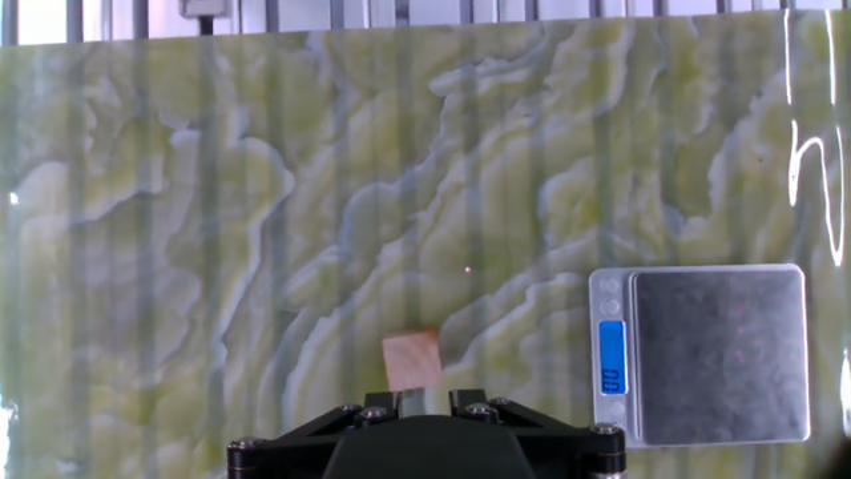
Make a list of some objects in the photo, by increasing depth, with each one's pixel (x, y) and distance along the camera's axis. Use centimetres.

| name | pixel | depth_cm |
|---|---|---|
| wooden block | [412, 359] | 33.5 |
| silver digital scale | [698, 355] | 35.2 |

